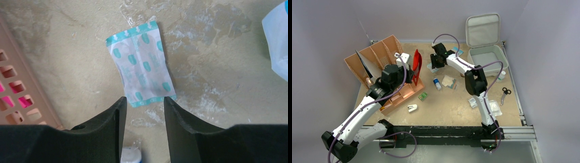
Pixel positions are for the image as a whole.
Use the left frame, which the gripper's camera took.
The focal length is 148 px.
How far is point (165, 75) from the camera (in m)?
0.16
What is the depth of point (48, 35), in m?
0.18
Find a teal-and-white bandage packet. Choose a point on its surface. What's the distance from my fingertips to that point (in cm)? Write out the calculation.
Where the fingertips would meet: pixel (145, 99), depth ~ 15.0 cm
Teal-and-white bandage packet: pixel (142, 64), depth ~ 16.3 cm
Ahead = object depth - fingertip depth = 16.3 - 15.0 = 1.3 cm
Right of the fingertips ~ -0.3 cm
Down from the fingertips ~ -3.6 cm
Straight-line distance = sqrt(ahead**2 + right**2 + down**2) = sqrt(1.3**2 + (-0.3)**2 + (-3.6)**2) = 3.8 cm
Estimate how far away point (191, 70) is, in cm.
15.7
